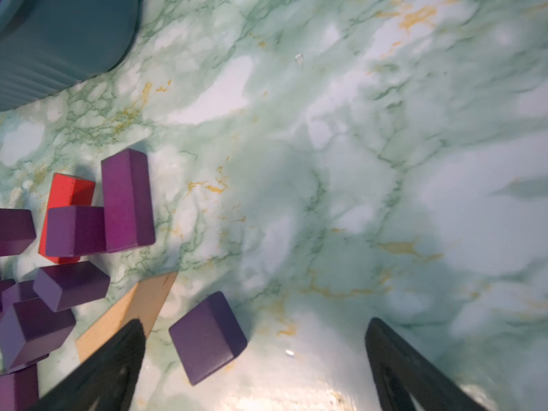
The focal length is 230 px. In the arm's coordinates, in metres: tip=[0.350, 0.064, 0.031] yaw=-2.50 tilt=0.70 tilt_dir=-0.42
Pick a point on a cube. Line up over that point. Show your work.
Cube: at (208, 336)
Going straight down, the gripper lands at: (267, 313)
Offset right in the image ~ -0.025 m
Offset up in the image ~ -0.009 m
Image right, in the arm's axes = (cos(yaw), sin(yaw)) = (cos(-2.50), sin(-2.50)) = (-0.801, -0.598)
Image up, in the arm's axes = (-sin(yaw), cos(yaw)) = (0.598, -0.801)
Move = offset right * image right + offset up * image up = -0.025 * (-0.801, -0.598) + (-0.009) * (0.598, -0.801) = (0.015, 0.022) m
New position = tip + move = (0.350, 0.064) + (0.015, 0.022) = (0.365, 0.086) m
Length of the move = sqrt(0.015**2 + 0.022**2) = 0.027 m
Already lined up (within 0.02 m)? 0.027 >= 0.02, so no
